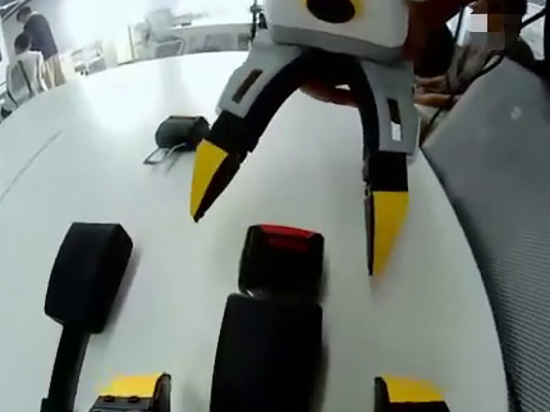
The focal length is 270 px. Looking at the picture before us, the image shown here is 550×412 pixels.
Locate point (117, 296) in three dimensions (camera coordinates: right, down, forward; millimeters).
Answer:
(-108, 58, 154)

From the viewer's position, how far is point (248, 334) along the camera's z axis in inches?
4.54

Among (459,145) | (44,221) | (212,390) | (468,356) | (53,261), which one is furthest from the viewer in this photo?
(459,145)

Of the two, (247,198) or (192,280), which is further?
(247,198)

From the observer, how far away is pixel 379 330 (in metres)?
0.15

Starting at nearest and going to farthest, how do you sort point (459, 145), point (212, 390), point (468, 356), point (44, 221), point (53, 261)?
1. point (212, 390)
2. point (468, 356)
3. point (53, 261)
4. point (44, 221)
5. point (459, 145)

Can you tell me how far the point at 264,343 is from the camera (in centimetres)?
11.2

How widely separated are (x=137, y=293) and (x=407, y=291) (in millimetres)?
186

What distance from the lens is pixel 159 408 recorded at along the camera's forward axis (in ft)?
0.22

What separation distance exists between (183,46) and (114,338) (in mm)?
2367

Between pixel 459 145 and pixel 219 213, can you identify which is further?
pixel 459 145

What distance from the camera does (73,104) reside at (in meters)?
0.45

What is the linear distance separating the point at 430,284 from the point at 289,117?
0.26 m

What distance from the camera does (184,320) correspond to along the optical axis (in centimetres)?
14.7

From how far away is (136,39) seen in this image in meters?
3.12

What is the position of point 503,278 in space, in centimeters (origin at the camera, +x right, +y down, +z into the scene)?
(20.6, 5.4, 17.3)

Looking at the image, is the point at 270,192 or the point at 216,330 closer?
the point at 216,330

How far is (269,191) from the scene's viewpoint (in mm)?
234

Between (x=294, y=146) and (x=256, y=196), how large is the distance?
0.301ft

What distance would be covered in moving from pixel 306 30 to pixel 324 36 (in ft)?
0.03

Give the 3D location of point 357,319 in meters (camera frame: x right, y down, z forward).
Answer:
(0.052, 0.069, 0.153)

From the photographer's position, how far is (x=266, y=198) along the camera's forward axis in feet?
0.74

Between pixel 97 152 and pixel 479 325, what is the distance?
1.413ft
